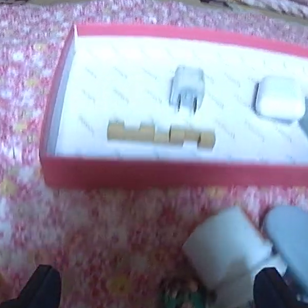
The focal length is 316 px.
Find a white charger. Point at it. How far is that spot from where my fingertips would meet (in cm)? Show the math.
Where the fingertips would meet: pixel (154, 270), depth ≈ 13.1 cm
White charger: pixel (186, 88), depth ≈ 23.3 cm
Forward = object depth - fingertip depth = 23.3 - 13.1 = 10.2 cm
Right of the fingertips ≈ 2.4 cm
Down from the fingertips ≈ -11.1 cm
Distance = √(forward² + right² + down²) = √(10.2² + 2.4² + (-11.1)²) = 15.3 cm
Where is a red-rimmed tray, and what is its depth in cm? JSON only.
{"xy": [220, 176], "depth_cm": 19.4}
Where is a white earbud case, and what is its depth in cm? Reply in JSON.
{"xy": [277, 98], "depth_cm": 24.2}
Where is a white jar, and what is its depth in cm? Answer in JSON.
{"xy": [228, 247], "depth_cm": 14.5}
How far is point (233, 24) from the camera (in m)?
0.48
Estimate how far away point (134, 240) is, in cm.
18.1
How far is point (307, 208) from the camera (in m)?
0.21
